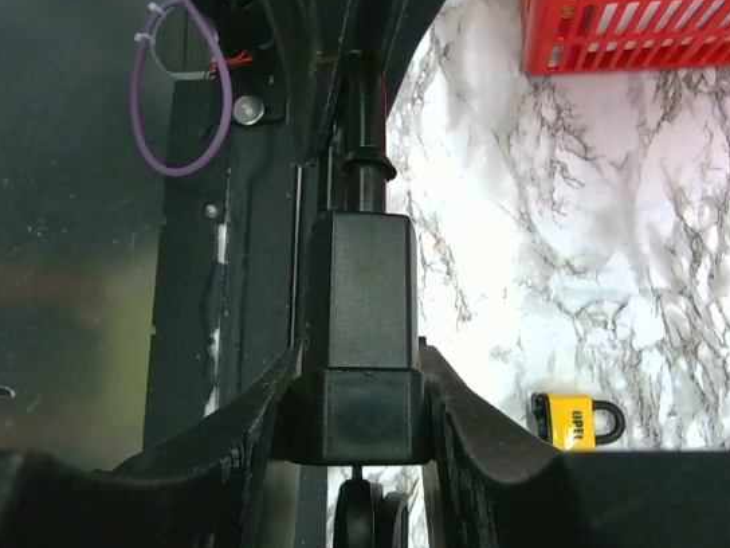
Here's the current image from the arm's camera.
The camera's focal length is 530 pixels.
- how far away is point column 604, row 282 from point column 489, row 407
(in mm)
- 378 millimetres
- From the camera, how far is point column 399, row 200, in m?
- 0.469 metres
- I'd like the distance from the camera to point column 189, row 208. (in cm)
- 48.9 centimetres
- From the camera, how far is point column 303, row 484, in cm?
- 42.6 centimetres
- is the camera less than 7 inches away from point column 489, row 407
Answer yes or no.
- Yes
